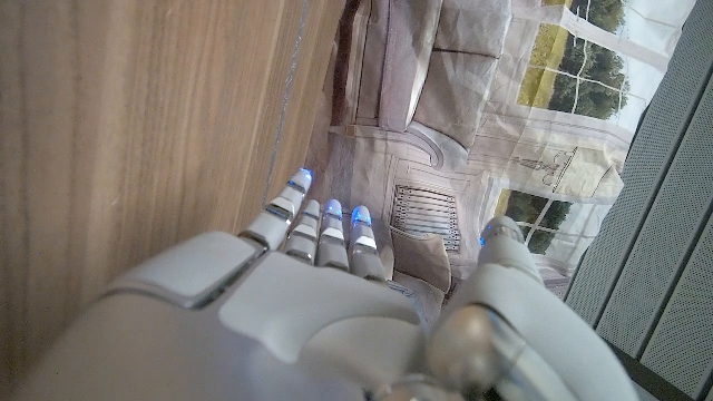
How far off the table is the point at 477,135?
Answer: ~39.1 cm
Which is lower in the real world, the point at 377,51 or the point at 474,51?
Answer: the point at 377,51
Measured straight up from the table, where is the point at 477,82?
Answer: ~34.4 cm
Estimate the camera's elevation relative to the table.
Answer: ~12.2 cm
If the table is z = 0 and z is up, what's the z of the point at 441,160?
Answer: ~33.3 cm
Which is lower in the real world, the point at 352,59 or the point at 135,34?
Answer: the point at 135,34
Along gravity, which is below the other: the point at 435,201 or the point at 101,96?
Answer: the point at 101,96
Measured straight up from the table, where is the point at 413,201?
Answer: ~28.2 cm
